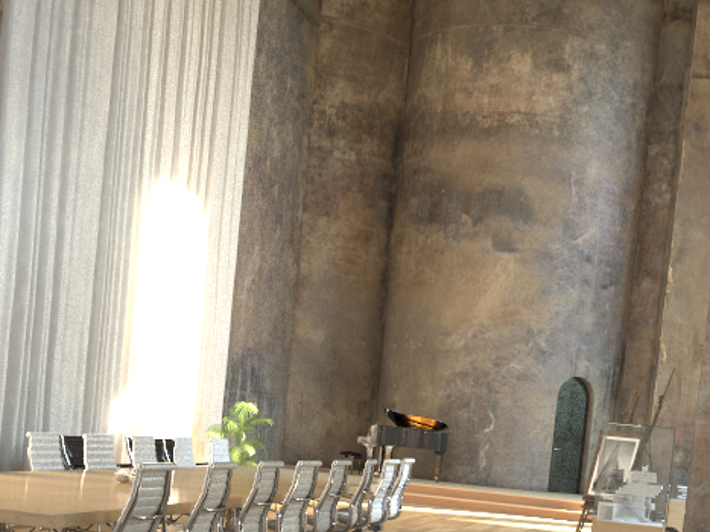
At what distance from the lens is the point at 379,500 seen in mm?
12096

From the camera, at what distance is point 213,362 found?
73.0 ft

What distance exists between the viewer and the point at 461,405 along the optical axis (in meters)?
25.6

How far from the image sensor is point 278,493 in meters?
9.59

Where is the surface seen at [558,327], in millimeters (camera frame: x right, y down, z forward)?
(3886, 1135, 25667)

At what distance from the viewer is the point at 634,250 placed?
88.5ft

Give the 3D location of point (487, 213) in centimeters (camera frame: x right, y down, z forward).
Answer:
(252, -98, 2597)

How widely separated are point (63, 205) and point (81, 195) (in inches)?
21.6

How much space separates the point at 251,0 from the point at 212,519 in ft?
53.6

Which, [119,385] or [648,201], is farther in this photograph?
[648,201]

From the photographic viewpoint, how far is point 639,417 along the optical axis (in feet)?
87.4

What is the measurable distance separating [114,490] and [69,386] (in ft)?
30.4

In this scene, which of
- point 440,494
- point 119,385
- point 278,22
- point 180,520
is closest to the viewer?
point 180,520

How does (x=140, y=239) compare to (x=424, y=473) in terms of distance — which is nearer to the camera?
(x=140, y=239)

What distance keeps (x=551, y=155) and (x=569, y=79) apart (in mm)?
1452

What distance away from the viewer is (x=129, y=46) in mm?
18750

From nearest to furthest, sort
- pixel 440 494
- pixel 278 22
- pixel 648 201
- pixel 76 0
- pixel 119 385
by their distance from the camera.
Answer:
pixel 76 0, pixel 119 385, pixel 440 494, pixel 278 22, pixel 648 201

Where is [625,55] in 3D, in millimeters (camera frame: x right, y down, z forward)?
(5216, -3989, 26608)

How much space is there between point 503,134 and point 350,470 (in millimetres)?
7125

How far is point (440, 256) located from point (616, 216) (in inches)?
139

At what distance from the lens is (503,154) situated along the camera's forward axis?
85.4ft

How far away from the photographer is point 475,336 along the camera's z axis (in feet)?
84.3

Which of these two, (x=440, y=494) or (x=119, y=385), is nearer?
(x=119, y=385)
